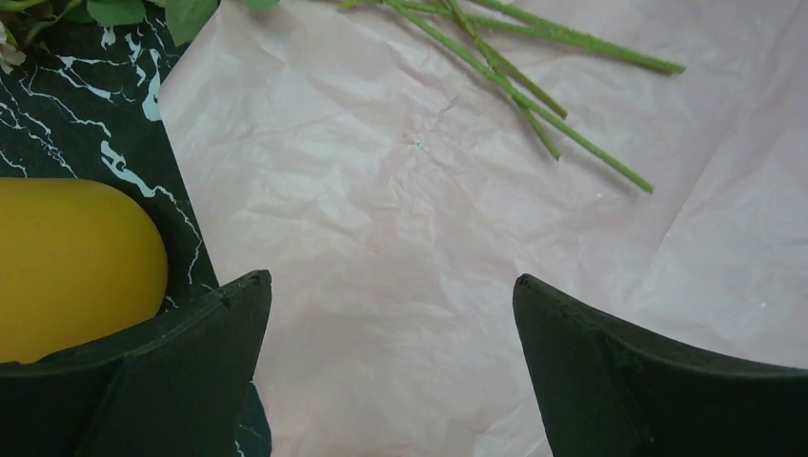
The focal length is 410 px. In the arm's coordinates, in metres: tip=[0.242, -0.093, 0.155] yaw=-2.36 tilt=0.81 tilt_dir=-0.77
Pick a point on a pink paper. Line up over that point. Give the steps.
Pink paper: pixel (379, 188)
Where the gripper would land: (396, 244)
Error right in the image ≈ -0.011 m
Error up in the image ≈ 0.038 m
Image right, in the arm's axes = (cos(yaw), sin(yaw)) = (cos(-2.36), sin(-2.36)) = (-0.710, -0.704)
Image up, in the arm's axes = (-sin(yaw), cos(yaw)) = (0.704, -0.710)
Move = error right * image right + error up * image up = -0.011 * (-0.710, -0.704) + 0.038 * (0.704, -0.710) = (0.035, -0.019) m
Goal = tip + move = (0.242, -0.093) + (0.035, -0.019) = (0.277, -0.112) m
Distance to move = sqrt(0.035^2 + (-0.019)^2) = 0.040 m
Already lined up (within 0.02 m)? 0.040 >= 0.02, so no
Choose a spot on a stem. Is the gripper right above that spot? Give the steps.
Stem: pixel (416, 19)
Where the gripper would land: (396, 244)
Error right in the image ≈ 0.014 m
Error up in the image ≈ 0.147 m
Image right, in the arm's axes = (cos(yaw), sin(yaw)) = (cos(-2.36), sin(-2.36)) = (-0.710, -0.704)
Image up, in the arm's axes = (-sin(yaw), cos(yaw)) = (0.704, -0.710)
Move = error right * image right + error up * image up = 0.014 * (-0.710, -0.704) + 0.147 * (0.704, -0.710) = (0.094, -0.114) m
Goal = tip + move = (0.242, -0.093) + (0.094, -0.114) = (0.336, -0.207) m
Distance to move = sqrt(0.094^2 + (-0.114)^2) = 0.148 m
Lined up (within 0.02 m)? 0.148 >= 0.02, so no
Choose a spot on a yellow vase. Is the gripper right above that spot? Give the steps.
Yellow vase: pixel (82, 249)
Where the gripper would land: (396, 244)
Error right in the image ≈ -0.166 m
Error up in the image ≈ 0.003 m
Image right, in the arm's axes = (cos(yaw), sin(yaw)) = (cos(-2.36), sin(-2.36)) = (-0.710, -0.704)
Image up, in the arm's axes = (-sin(yaw), cos(yaw)) = (0.704, -0.710)
Move = error right * image right + error up * image up = -0.166 * (-0.710, -0.704) + 0.003 * (0.704, -0.710) = (0.120, 0.115) m
Goal = tip + move = (0.242, -0.093) + (0.120, 0.115) = (0.362, 0.022) m
Distance to move = sqrt(0.120^2 + 0.115^2) = 0.166 m
Lined up (within 0.02 m)? 0.166 >= 0.02, so no
